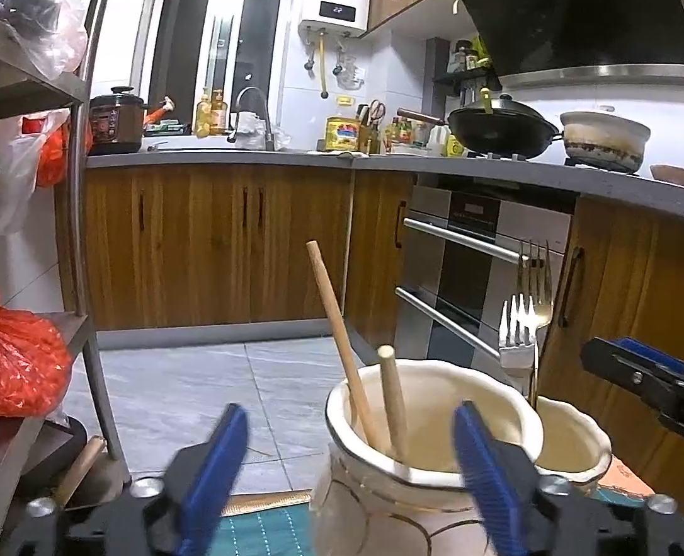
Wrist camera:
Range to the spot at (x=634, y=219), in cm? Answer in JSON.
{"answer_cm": 48.6}
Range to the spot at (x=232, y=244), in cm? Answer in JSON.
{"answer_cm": 147.8}
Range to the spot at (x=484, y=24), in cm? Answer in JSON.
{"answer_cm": 121.7}
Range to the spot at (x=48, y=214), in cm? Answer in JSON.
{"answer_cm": 113.1}
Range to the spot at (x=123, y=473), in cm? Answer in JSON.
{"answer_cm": 69.2}
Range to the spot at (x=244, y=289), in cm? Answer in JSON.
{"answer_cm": 154.2}
